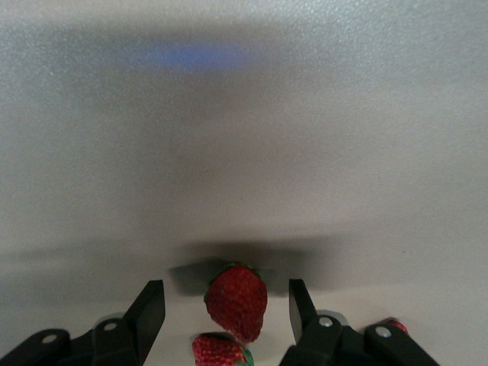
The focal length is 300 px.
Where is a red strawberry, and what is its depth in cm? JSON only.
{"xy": [236, 297], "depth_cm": 14.1}
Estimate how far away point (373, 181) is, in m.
0.135
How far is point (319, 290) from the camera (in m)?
0.163
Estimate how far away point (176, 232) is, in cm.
14.7
